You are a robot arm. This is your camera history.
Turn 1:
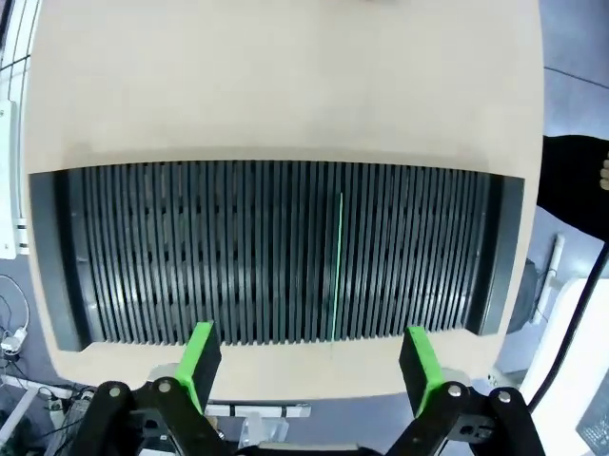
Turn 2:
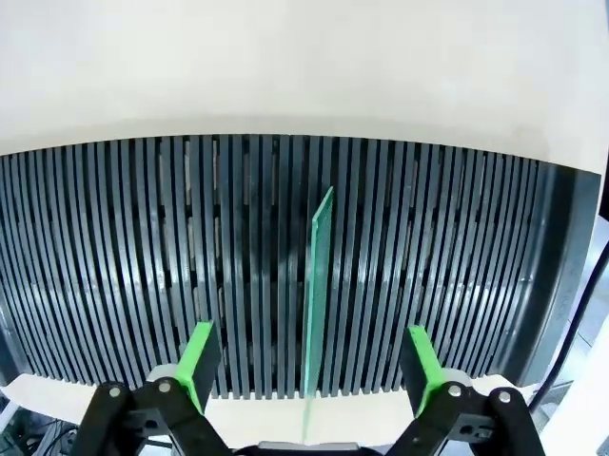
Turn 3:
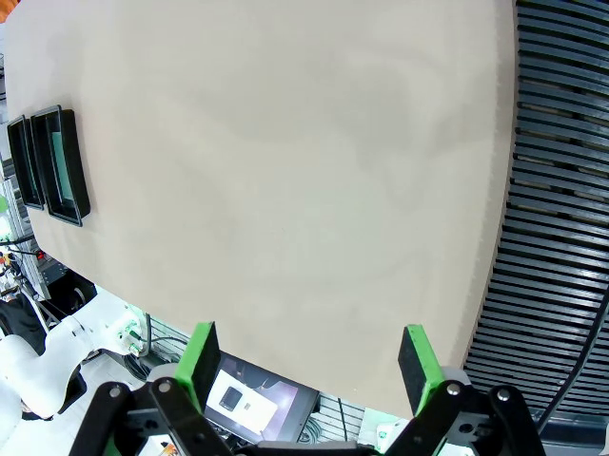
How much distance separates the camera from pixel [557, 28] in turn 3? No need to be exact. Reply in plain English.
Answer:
About 0.13m from the camera.
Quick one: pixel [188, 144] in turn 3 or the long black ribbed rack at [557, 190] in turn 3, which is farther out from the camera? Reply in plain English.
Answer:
Pixel [188, 144] in turn 3 is further away.
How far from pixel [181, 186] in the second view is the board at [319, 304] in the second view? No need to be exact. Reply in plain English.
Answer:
Straight line: 0.11m.
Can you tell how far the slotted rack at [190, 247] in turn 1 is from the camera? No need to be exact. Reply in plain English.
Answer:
Estimated at 0.29m.
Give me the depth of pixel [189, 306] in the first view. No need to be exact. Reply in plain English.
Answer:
Around 0.31m.
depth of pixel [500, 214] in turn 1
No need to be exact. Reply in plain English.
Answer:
Roughly 0.31m from the viewpoint.
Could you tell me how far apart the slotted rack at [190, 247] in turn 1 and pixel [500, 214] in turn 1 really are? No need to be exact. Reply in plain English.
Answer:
They're about 0.31m apart.
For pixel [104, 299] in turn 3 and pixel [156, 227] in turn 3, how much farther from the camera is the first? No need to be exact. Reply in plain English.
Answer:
Estimated 0.38m.
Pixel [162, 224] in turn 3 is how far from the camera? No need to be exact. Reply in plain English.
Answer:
Estimated at 0.39m.
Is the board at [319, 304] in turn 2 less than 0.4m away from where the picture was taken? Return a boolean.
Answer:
True
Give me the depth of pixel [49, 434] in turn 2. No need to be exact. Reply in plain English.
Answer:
Looks like 0.85m.
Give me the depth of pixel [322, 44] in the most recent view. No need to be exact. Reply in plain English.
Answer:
It's about 0.22m away.
